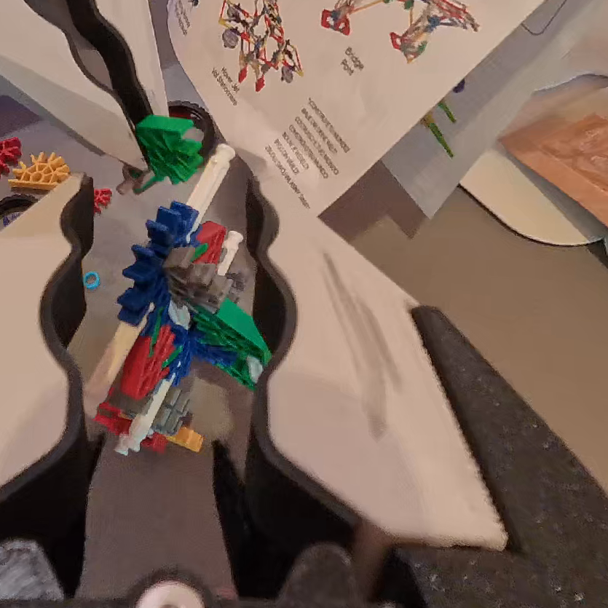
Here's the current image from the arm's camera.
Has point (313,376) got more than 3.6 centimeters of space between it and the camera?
yep
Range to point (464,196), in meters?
0.306 meters
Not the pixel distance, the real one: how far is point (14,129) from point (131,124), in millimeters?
217 millimeters
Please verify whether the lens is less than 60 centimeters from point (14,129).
yep
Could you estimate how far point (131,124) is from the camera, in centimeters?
17.2 centimeters
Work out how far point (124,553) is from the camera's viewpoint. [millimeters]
241 millimeters
